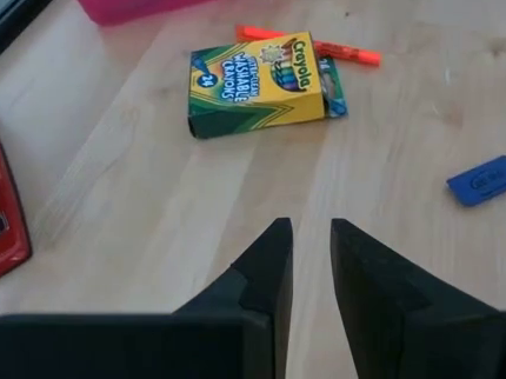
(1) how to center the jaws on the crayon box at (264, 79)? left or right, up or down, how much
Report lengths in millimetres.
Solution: 20 millimetres left, 22 millimetres up
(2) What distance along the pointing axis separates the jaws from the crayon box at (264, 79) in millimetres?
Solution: 190 millimetres
